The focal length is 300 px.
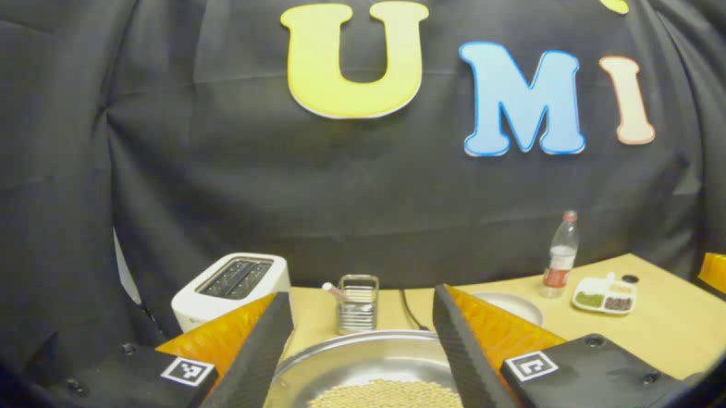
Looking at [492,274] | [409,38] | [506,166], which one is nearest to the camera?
[409,38]

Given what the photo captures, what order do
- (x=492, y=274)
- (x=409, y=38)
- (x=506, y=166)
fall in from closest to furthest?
(x=409, y=38) → (x=506, y=166) → (x=492, y=274)

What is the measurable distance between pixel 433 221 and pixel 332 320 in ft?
1.136

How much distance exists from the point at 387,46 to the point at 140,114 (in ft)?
2.212

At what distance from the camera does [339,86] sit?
0.609 meters

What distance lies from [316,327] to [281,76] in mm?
631

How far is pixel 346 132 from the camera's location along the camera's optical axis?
2.067 feet

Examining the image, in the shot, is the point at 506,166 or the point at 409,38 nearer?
the point at 409,38

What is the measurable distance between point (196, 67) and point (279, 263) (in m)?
0.573

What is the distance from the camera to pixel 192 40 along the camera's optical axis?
0.560m

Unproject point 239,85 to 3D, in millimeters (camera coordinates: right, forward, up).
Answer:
(-290, 596, 308)

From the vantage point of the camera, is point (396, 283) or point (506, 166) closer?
point (506, 166)

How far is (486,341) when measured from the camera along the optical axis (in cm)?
9.2

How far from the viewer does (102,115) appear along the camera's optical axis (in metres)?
0.519

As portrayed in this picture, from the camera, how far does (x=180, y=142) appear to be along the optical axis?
0.614 m

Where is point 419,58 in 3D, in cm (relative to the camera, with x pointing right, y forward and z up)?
(13.6, 60.1, 37.9)

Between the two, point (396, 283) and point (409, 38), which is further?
point (396, 283)

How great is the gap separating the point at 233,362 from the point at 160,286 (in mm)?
869

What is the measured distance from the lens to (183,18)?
0.540m

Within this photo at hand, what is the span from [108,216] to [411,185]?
78.9 cm

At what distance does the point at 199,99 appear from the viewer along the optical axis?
596 mm

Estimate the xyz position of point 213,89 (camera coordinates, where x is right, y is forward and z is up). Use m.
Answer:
(-0.363, 0.594, 0.303)

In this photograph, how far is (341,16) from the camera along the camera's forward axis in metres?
0.576
